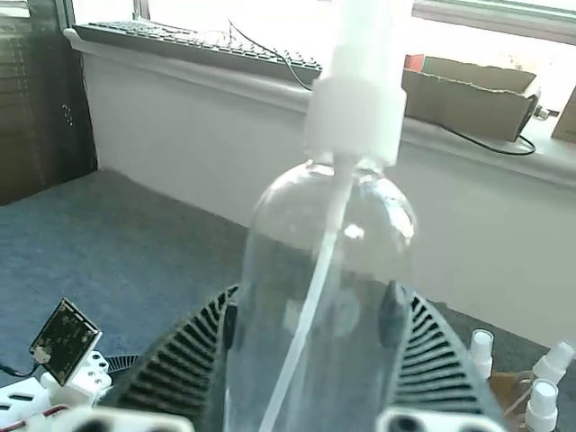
the surface at [121, 190] camera depth ... 0.74 metres.
depth at the surface at [157, 160] ... 0.76 metres.
the surface at [202, 247] ↔ the surface at [165, 388] distance ... 0.56 metres.
the surface at [202, 247] depth ... 0.63 metres.
the surface at [301, 92] z-depth ... 0.55 metres.
